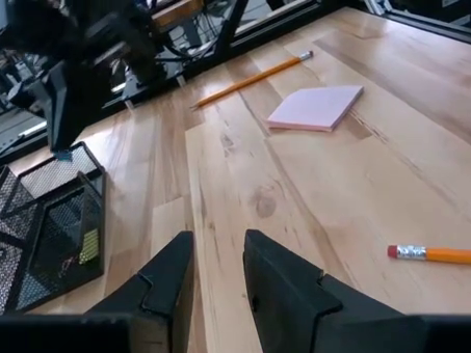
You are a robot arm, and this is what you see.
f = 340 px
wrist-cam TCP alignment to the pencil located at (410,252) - 121 mm to the right, 50 mm down
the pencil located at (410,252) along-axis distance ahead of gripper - 82 mm
